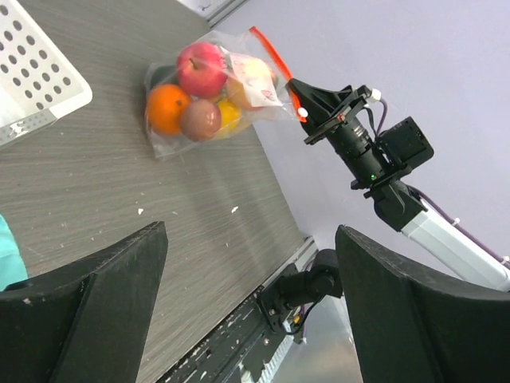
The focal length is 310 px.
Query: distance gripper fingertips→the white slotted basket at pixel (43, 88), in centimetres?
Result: roughly 30.0cm
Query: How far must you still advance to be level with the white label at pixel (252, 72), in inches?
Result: roughly 13.4in
